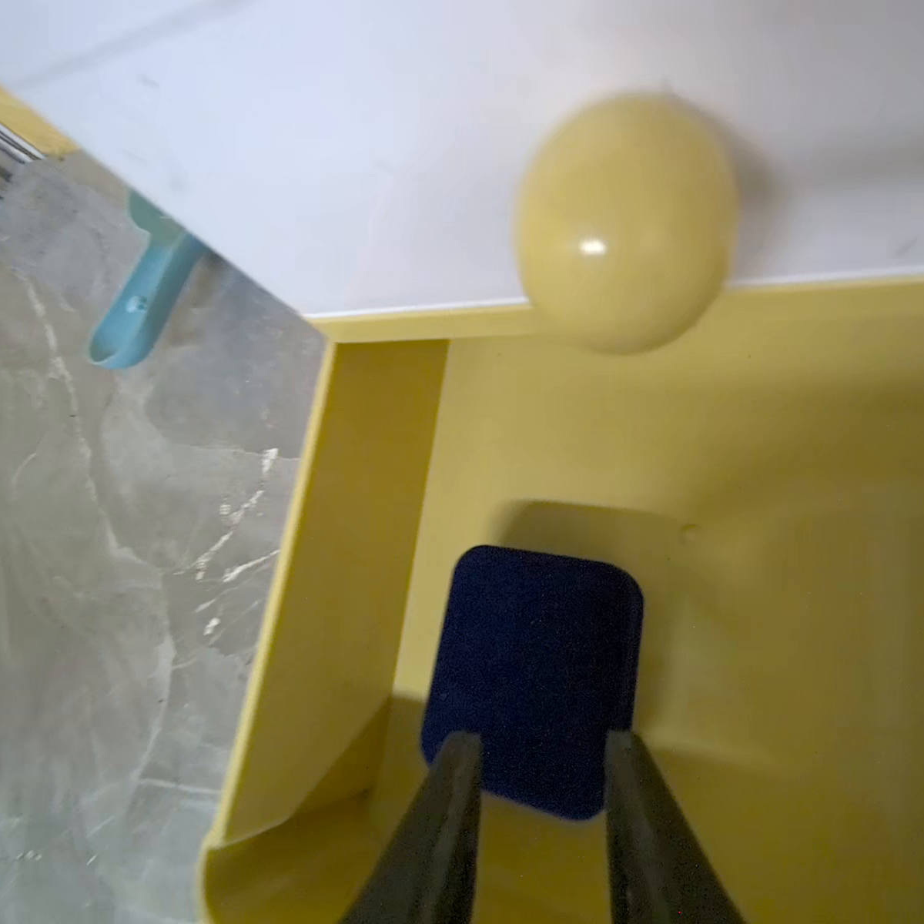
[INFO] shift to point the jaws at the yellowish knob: 1.0 cm right, then 8.7 cm up
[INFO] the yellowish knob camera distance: 5.7 cm
